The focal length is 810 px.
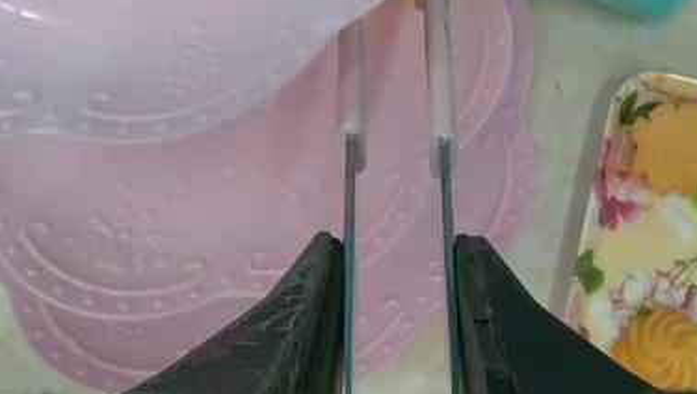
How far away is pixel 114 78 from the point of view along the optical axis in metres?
0.16

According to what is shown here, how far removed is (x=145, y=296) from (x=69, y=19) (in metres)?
0.10

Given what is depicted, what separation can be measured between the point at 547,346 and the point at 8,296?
0.30 metres

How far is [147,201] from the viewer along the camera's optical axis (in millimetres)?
257

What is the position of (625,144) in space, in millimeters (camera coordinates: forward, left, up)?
(352, -125, 24)

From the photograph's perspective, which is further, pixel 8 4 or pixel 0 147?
pixel 0 147

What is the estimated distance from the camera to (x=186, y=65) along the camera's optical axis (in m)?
0.16

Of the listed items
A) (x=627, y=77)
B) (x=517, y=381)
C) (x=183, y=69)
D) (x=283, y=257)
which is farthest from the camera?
(x=627, y=77)

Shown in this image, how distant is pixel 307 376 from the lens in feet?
0.32

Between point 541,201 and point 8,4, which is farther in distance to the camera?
point 541,201

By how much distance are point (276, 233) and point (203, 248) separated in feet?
0.07

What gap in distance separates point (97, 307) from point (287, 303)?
5.80 inches

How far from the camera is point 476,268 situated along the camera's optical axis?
0.401 ft

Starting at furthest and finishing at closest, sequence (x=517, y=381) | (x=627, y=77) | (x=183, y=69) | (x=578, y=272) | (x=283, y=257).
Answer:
(x=627, y=77), (x=578, y=272), (x=283, y=257), (x=183, y=69), (x=517, y=381)

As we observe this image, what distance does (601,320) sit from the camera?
0.34m

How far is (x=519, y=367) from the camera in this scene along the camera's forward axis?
0.09 meters

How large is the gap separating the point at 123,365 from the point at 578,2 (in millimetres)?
259

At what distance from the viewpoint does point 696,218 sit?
1.126 ft

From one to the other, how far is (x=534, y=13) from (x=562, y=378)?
12.48 inches

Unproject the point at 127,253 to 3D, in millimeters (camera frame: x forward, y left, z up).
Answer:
(250, 65, -16)

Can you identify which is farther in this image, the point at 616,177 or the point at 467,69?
the point at 616,177

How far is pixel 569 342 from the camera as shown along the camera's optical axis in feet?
0.30

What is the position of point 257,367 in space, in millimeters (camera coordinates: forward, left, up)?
(88, 9, -18)
